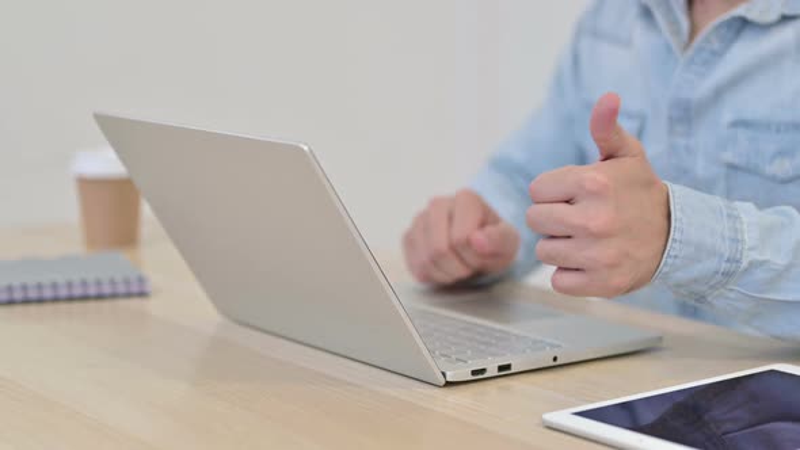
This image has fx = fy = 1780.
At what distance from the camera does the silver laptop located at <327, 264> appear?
1.19m or so.

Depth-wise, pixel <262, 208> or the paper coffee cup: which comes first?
Pixel <262, 208> is closer.

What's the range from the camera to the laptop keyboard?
That's 1.27m.

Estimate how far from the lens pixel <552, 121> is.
It's about 1.78m away.

